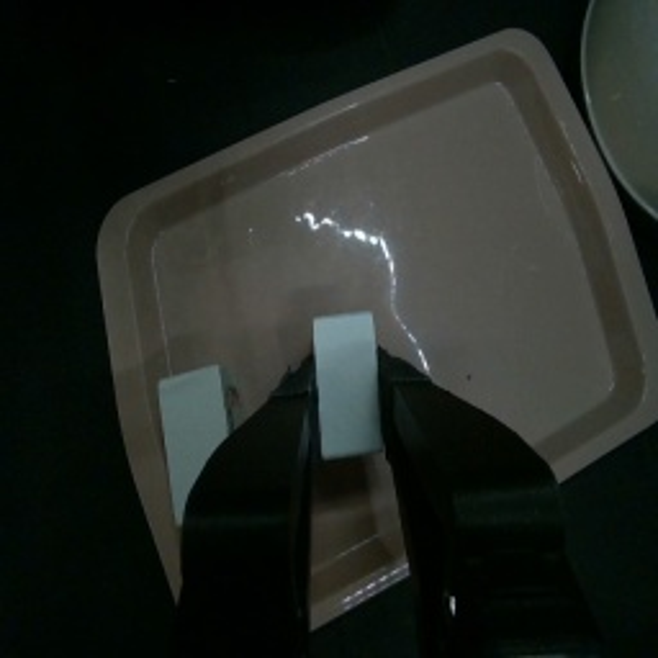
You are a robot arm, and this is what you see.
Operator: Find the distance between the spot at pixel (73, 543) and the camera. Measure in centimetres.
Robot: About 16.0 cm.
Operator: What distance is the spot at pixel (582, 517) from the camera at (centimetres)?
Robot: About 17.1 cm.
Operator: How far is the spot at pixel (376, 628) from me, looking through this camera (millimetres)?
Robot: About 162 mm.
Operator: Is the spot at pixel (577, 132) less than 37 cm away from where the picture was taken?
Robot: Yes.
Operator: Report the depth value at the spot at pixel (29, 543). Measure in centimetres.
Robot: About 15.9 cm.
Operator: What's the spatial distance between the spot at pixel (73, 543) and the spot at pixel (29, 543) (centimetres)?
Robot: About 1.7 cm.
